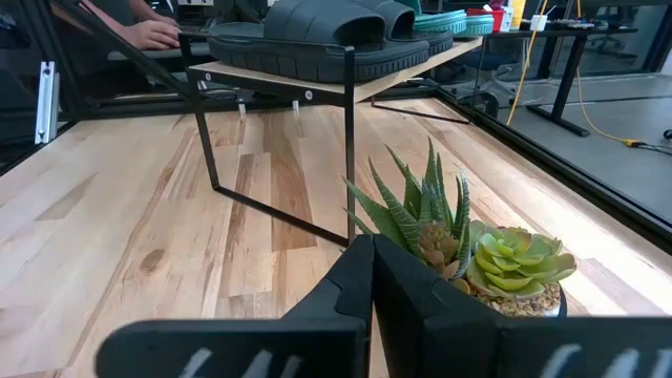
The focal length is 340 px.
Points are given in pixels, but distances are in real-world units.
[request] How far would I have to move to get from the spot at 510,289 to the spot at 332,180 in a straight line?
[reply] 28.4 cm.
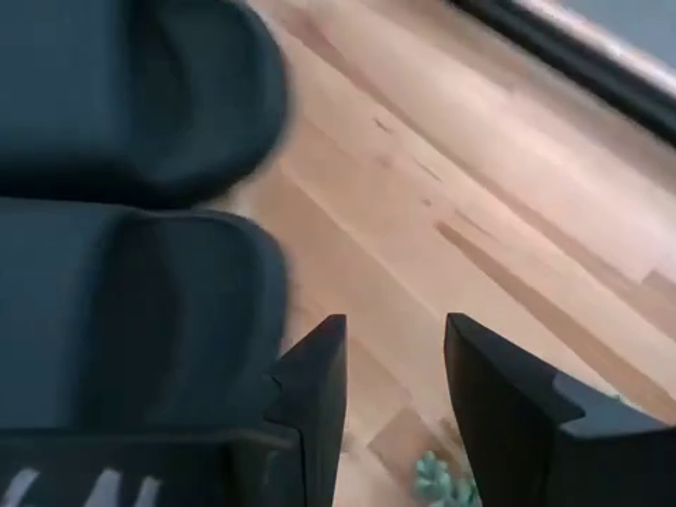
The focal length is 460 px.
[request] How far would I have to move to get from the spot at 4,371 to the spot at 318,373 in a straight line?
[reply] 10.6 cm.
